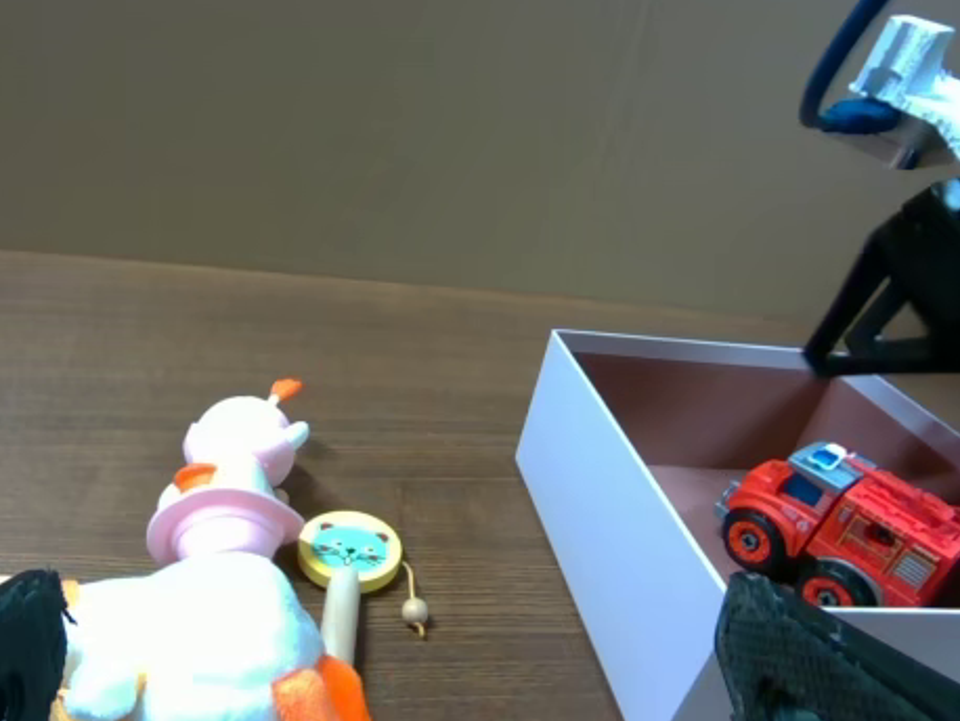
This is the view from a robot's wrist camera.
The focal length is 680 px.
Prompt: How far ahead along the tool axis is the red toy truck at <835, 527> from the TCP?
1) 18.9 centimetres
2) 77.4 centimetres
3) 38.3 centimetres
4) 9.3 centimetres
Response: 1

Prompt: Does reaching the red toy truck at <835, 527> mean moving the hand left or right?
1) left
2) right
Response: 2

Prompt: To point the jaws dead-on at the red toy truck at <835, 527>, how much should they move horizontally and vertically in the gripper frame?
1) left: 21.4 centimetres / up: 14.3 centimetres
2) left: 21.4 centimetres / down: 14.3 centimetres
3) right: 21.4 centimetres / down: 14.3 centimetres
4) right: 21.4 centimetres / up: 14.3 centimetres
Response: 3

